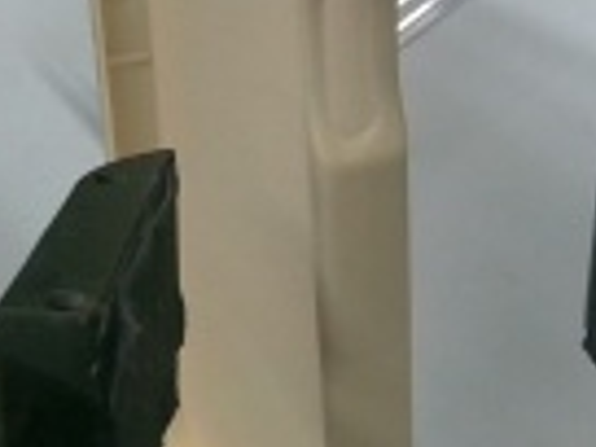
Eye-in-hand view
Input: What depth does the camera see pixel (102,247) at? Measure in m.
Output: Around 0.083 meters.
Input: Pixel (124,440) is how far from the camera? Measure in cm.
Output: I'd estimate 7.6 centimeters.
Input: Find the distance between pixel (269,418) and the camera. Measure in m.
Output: It's about 0.164 meters away.
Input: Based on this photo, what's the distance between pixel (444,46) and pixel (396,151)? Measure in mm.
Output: The distance is about 201 millimeters.
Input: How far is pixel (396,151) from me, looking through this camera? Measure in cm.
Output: I'd estimate 10.9 centimeters.
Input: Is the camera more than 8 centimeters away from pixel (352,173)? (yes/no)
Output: Yes.
